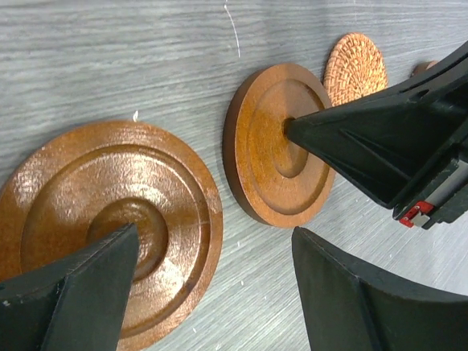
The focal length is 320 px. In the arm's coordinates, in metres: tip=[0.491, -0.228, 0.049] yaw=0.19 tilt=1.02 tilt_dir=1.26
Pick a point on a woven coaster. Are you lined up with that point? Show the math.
Woven coaster: pixel (356, 74)
Spot straight below the gripper: (188, 225)
Offset right in the image ≈ 0.166 m
Offset up in the image ≈ 0.116 m
Image right, in the arm's axes = (cos(yaw), sin(yaw)) = (cos(0.19), sin(0.19)) = (0.982, 0.189)
Image up, in the arm's axes = (-sin(yaw), cos(yaw)) = (-0.189, 0.982)
Move = offset right × image right + offset up × image up = 0.166 × (0.982, 0.189) + 0.116 × (-0.189, 0.982) = (0.141, 0.145) m
New position = tip + move = (0.491, -0.228) + (0.141, 0.145) = (0.632, -0.083) m
Length of the move = √(0.141² + 0.145²) = 0.202 m
Lined up (within 0.02 m)? 0.202 ≥ 0.02, so no
